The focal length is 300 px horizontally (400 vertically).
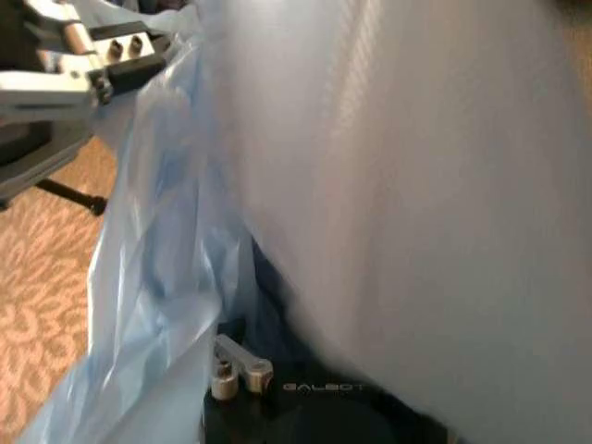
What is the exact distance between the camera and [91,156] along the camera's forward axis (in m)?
0.703

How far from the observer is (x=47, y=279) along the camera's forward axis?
551 mm

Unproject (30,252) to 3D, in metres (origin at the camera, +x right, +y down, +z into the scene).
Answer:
(-0.534, 0.039, 0.590)

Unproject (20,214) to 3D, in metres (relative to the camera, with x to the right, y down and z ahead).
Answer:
(-0.607, -0.021, 0.649)

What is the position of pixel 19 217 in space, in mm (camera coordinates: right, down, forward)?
(-603, -15, 643)

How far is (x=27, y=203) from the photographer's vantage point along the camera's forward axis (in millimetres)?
662

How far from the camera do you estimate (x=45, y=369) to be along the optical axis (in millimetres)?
469

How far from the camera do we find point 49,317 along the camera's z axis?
20.18 inches

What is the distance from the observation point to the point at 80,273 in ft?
1.802

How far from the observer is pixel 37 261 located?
57.6 cm

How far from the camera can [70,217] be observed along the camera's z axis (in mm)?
618

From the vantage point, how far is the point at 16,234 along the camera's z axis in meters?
0.620
